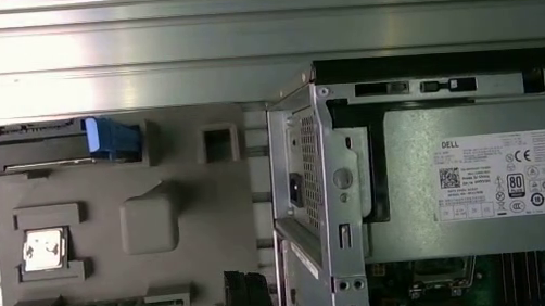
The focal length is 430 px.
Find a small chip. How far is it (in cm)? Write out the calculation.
Location: (43, 244)
Edges: (23, 251), (65, 247)
Apparent span = sqrt((65 - 23)**2 + (251 - 247)**2) = 42 px
Actual span ~ 3.4 cm
Depth = focal length * actual span / apparent span = 430 * 3.4 / 42 = 34.8 cm
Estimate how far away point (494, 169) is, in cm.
21.7
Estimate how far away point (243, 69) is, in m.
0.38
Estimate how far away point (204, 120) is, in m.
0.37
